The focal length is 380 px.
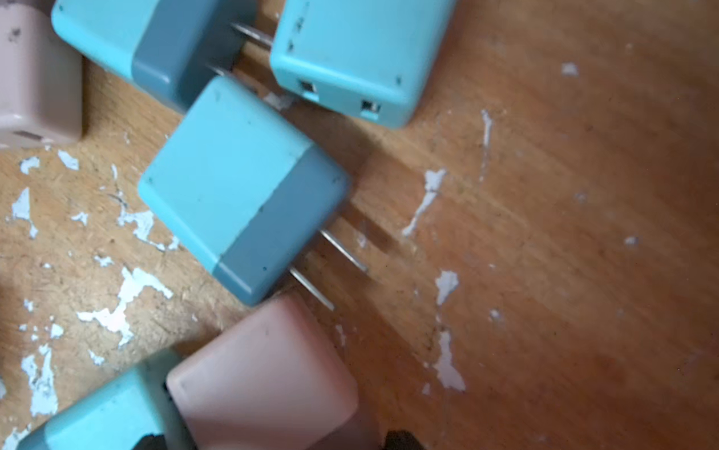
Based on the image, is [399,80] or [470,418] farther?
[470,418]

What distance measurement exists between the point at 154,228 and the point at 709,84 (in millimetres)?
163

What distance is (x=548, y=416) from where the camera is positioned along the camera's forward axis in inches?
4.74

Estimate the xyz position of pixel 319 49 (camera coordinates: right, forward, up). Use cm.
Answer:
(-1.1, 9.6, 4.1)

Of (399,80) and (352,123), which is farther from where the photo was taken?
(352,123)

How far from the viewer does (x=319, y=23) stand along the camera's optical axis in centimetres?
9.6

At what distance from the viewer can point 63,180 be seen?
11.6cm

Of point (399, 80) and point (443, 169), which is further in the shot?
point (443, 169)

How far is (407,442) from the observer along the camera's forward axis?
0.295 feet

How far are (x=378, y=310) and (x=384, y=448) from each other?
3.6 centimetres

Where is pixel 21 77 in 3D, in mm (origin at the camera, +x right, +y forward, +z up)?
(-96, 92, 40)

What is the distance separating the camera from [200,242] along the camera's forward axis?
9.2 centimetres

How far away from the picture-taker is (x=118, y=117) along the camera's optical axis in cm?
11.8

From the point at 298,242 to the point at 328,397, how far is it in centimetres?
3.5

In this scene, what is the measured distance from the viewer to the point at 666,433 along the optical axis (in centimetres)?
12.2

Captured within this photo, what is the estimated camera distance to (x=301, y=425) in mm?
90

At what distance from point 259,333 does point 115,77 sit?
0.319 feet

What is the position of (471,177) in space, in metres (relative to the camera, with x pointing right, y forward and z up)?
(0.031, 0.123, 0.013)

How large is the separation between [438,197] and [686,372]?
0.250ft

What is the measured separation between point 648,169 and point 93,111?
0.557 ft

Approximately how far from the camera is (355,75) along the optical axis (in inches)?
3.82
